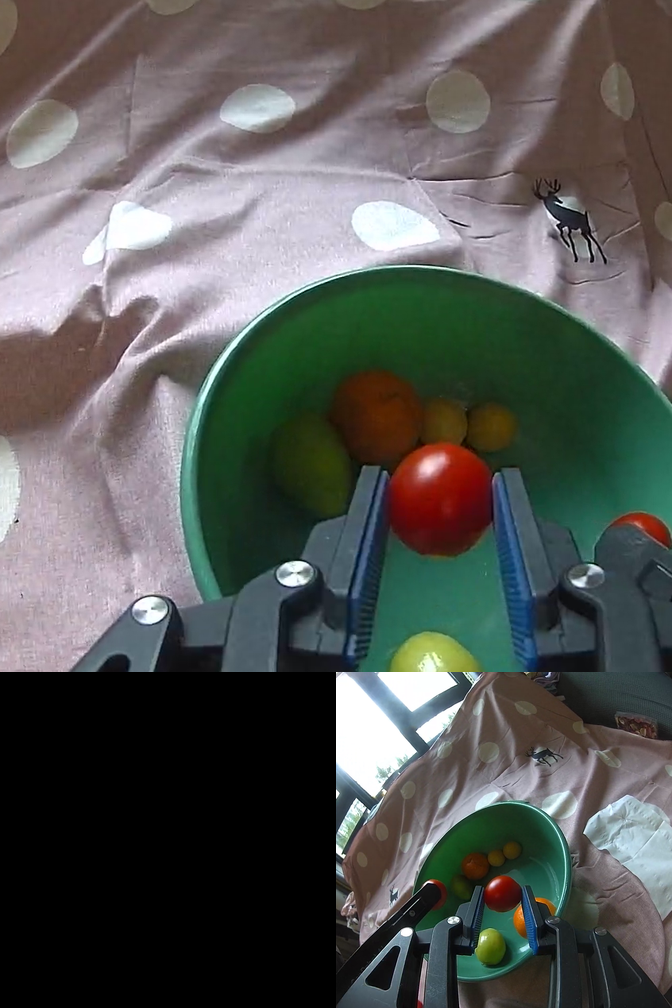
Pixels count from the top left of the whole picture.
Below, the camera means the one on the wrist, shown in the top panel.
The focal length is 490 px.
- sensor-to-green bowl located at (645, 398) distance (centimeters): 19
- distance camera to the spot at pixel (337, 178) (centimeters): 39
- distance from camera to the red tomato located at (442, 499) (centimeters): 11
